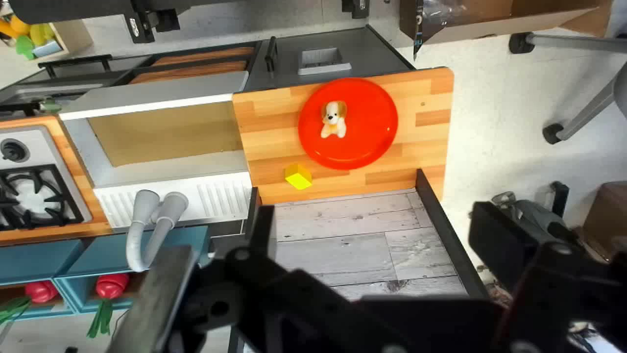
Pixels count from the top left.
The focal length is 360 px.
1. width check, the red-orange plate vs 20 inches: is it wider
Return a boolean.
False
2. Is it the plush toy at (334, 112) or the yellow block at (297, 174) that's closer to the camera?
plush toy
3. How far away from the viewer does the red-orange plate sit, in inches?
26.8
